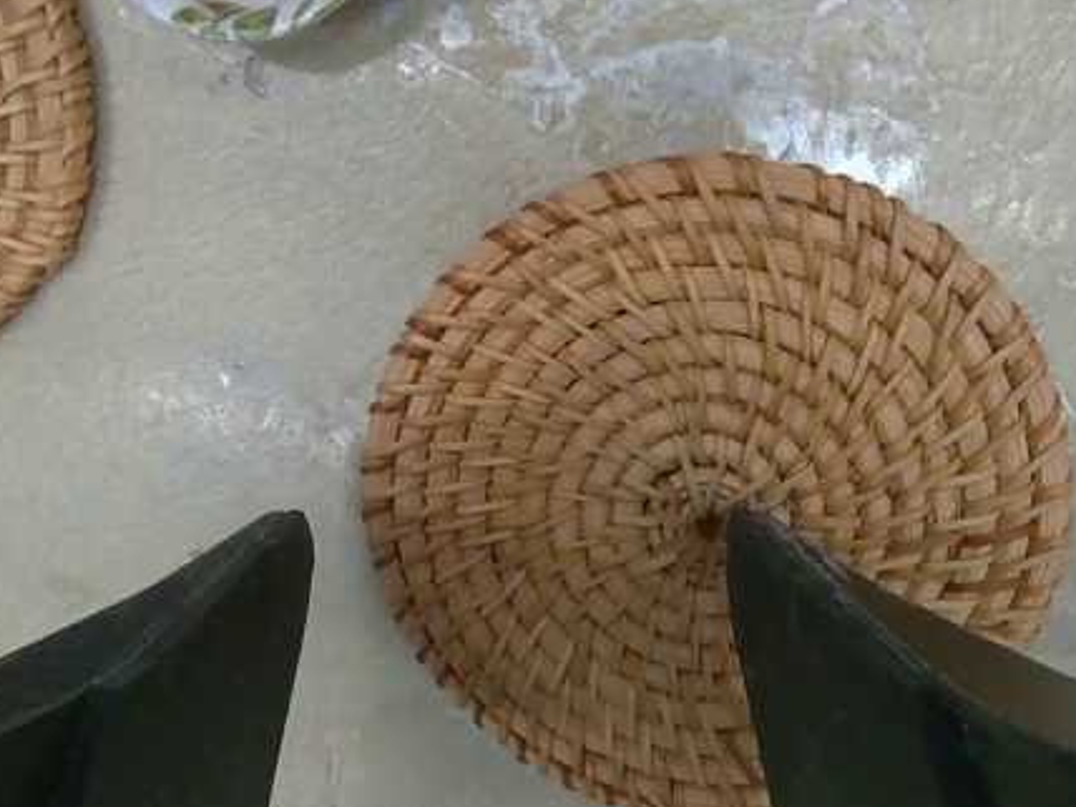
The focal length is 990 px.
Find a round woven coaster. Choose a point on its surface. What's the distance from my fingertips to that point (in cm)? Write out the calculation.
Where the fingertips would meet: pixel (516, 536), depth ≈ 14.9 cm
Round woven coaster: pixel (687, 340), depth ≈ 14.4 cm
Ahead = object depth - fingertip depth = 14.4 - 14.9 = -0.5 cm
Right of the fingertips ≈ 2.5 cm
Down from the fingertips ≈ -2.9 cm
Straight-line distance = sqrt(ahead^2 + right^2 + down^2) = sqrt((-0.5)^2 + 2.5^2 + (-2.9)^2) = 3.9 cm
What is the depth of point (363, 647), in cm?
17.2
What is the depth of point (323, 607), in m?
0.171
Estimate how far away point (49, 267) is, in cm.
16.0
